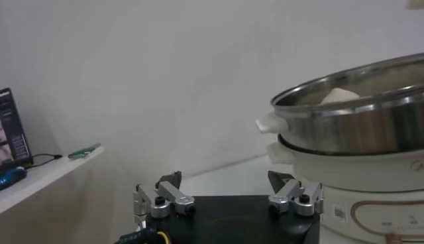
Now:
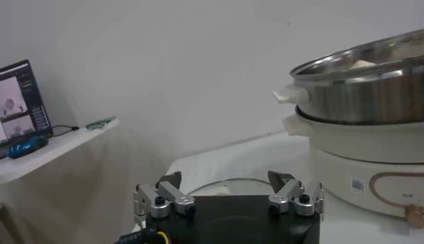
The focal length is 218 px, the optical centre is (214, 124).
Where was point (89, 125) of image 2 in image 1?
[72, 155]
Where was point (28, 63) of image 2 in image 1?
[9, 92]
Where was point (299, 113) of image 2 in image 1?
[281, 140]
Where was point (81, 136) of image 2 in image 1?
[64, 166]
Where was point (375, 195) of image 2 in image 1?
[357, 224]
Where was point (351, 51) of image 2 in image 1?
[327, 78]
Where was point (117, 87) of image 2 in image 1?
[102, 114]
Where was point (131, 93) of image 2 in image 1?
[117, 119]
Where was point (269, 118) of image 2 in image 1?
[255, 141]
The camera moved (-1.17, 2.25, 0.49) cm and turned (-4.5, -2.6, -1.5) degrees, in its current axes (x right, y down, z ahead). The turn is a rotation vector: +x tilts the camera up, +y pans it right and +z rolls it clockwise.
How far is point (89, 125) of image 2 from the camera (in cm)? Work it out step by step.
Same point in image 1: (72, 155)
Lens distortion: small
With the camera's turn undone = (72, 155) rotated by (4.5, 2.6, 1.5) degrees = (86, 134)
Disparity in y = 134 - 125 = 9 px, too small to triangulate
Estimated depth: about 58.9 cm
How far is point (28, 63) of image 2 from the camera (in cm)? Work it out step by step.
Same point in image 1: (9, 92)
Lens distortion: small
With the camera's turn undone = (9, 92) rotated by (4.5, 2.6, 1.5) degrees = (25, 71)
Disparity in y = 71 - 63 = 8 px, too small to triangulate
Estimated depth: about 69.1 cm
